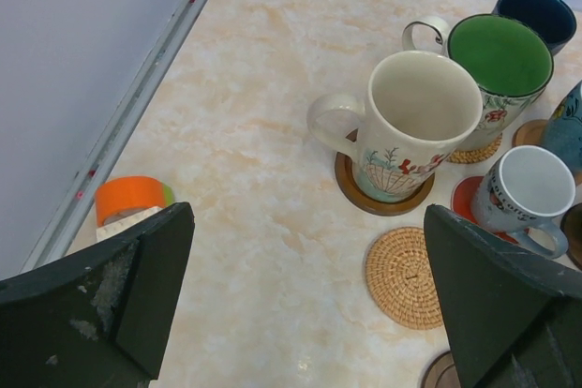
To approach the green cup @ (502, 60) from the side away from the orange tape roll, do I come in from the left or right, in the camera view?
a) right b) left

a

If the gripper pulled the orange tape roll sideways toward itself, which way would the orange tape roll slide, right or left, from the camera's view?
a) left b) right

b

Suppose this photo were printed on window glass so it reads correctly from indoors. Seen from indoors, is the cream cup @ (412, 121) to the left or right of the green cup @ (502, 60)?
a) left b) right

a

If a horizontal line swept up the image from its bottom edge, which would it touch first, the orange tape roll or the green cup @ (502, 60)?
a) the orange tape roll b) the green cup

a

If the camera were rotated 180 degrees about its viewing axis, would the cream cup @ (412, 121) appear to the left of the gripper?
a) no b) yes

b

